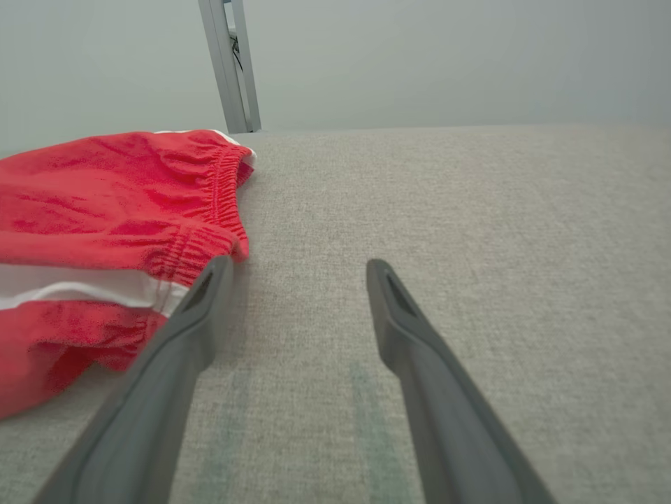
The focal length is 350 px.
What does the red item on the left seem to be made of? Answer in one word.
Fabric
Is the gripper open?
Yes, there is a gap between its two fingers.
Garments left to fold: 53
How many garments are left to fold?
There are 53 garments left to fold.
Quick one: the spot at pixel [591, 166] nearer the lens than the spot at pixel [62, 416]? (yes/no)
no
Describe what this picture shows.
Two dark gray gripper fingers reach over a speckled gray surface, with a red and white piece of clothing lying on the left and a pale wall behind.
